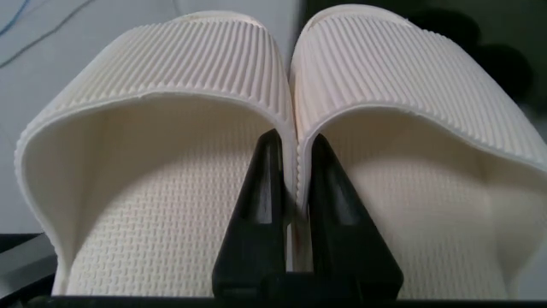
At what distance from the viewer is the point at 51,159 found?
0.14 metres

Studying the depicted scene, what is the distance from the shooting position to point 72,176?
0.16 m

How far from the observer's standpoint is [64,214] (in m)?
0.14

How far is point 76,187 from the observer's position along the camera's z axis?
0.16 meters

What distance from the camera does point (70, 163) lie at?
152 mm

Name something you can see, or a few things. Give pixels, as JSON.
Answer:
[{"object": "white slippers", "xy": [171, 128]}]

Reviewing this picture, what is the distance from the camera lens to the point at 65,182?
155 millimetres
